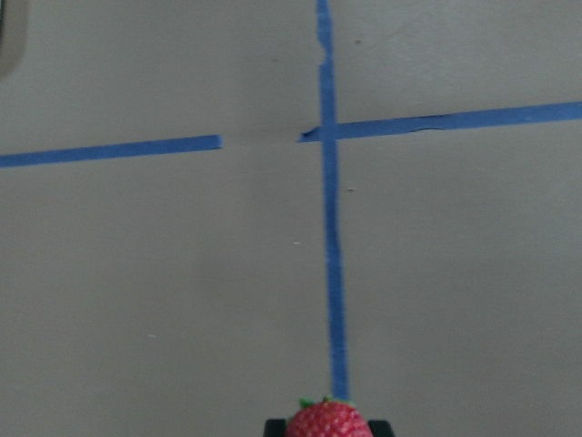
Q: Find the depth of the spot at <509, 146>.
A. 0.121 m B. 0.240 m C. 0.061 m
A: B.
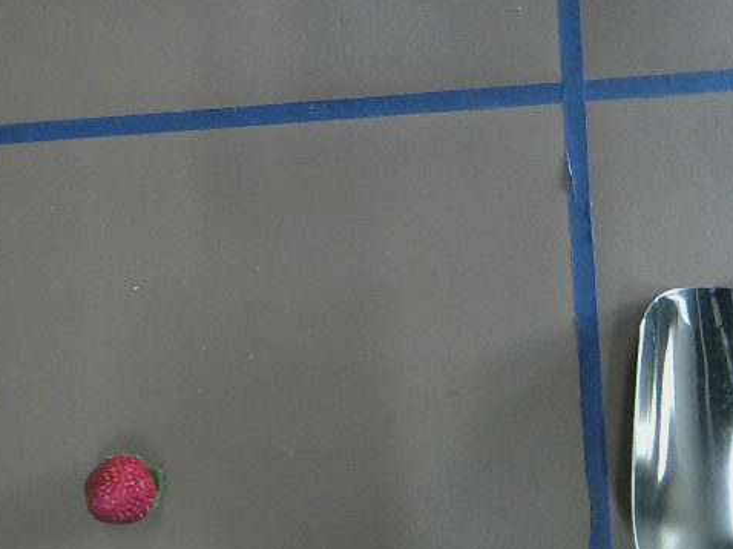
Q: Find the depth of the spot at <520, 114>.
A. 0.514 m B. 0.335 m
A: B.
